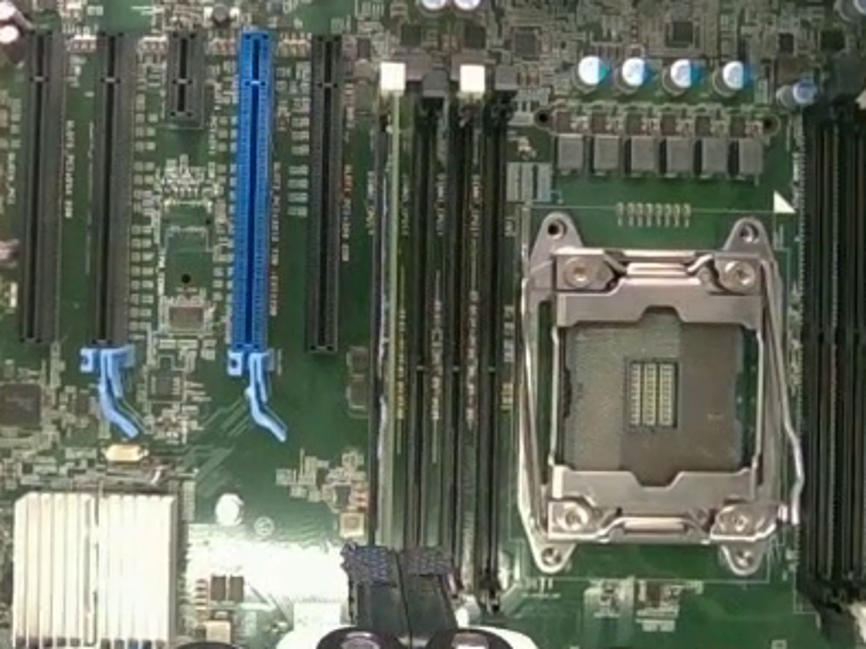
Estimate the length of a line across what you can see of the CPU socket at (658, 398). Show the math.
Actual size ≈ 8.4 cm
Edges: (657, 541), (660, 250)
Size in pixels = √((660 - 657)² + (541 - 250)²) = 291 px
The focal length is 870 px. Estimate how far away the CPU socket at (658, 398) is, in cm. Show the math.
Distance = focal length × actual size / size in pixels = 870 × 8.4 / 291 = 25.1 cm
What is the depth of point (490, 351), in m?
0.251
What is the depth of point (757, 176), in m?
0.253
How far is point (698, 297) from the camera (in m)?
0.246
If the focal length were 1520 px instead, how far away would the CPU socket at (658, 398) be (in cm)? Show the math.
Distance = focal length × actual size / size in pixels = 1520 × 8.4 / 291 = 43.9 cm
